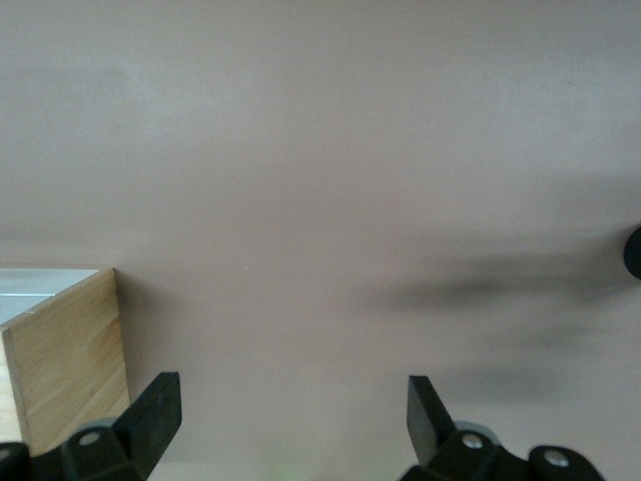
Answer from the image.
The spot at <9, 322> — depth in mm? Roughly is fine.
379 millimeters or so.

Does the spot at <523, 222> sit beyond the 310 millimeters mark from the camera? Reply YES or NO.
YES

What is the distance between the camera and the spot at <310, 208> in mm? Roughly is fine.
Roughly 539 millimeters.

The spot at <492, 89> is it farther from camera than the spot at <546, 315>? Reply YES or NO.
NO

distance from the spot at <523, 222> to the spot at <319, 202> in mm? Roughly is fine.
About 290 millimeters.

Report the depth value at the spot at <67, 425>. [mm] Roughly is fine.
461 millimeters, roughly.

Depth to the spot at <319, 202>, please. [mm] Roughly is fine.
Its depth is about 537 millimeters.

